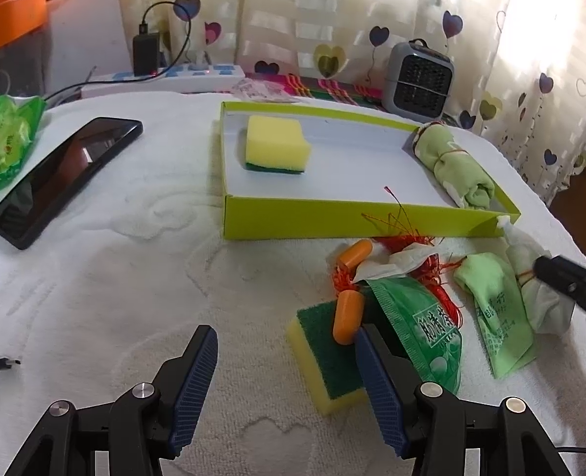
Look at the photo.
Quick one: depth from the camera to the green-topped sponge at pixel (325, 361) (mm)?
122 millimeters
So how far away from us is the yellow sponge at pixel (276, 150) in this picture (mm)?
226 millimeters
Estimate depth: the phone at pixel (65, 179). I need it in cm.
18.8 centimeters
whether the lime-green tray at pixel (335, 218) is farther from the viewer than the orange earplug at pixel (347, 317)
Yes
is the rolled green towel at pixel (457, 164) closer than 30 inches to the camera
Yes
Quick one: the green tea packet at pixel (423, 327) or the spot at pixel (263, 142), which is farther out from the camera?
The spot at pixel (263, 142)
